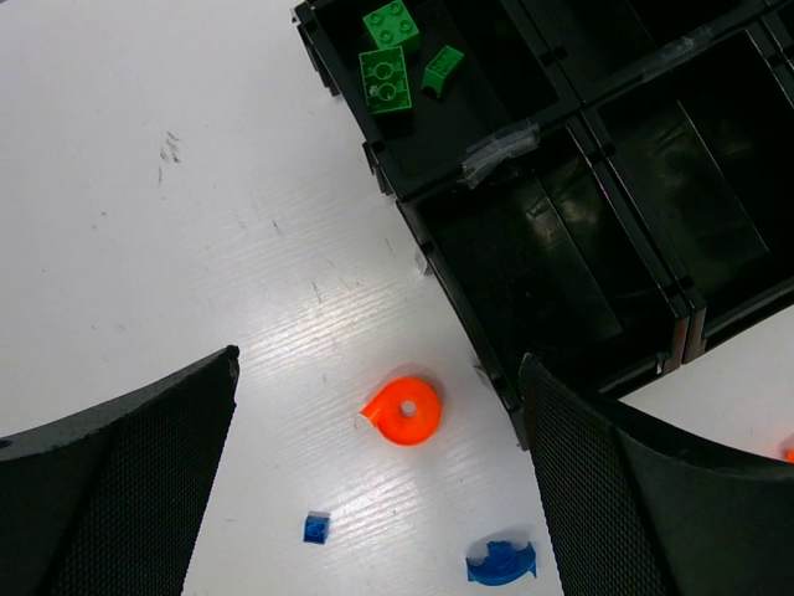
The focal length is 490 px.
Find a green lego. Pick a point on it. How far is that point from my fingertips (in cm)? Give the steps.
Where the fingertips would meet: at (376, 359), depth: about 14.9 cm
Green lego: at (392, 27), depth: about 35.2 cm
Forward = object depth - fingertip depth = 35.2 - 14.9 = 20.3 cm
Right of the fingertips: about 0.4 cm
Down from the fingertips: about -21.7 cm
Distance = sqrt(forward^2 + right^2 + down^2) = sqrt(20.3^2 + 0.4^2 + (-21.7)^2) = 29.7 cm
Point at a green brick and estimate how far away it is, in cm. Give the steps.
Pixel: (442, 67)
Edges: (429, 88), (452, 48)
Apparent size = sqrt((452 - 429)^2 + (88 - 48)^2) = 46 px
True size: about 3.5 cm
Depth = focal length * true size / apparent size = 490 * 3.5 / 46 = 37.3 cm
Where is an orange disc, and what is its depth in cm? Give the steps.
Pixel: (406, 409)
Edges: (383, 436), (431, 387)
Apparent size = sqrt((431 - 383)^2 + (436 - 387)^2) = 69 px
True size: about 4.8 cm
Depth = focal length * true size / apparent size = 490 * 4.8 / 69 = 34.1 cm
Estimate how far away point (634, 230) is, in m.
0.281
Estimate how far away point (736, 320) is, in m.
0.314
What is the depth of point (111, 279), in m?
0.374
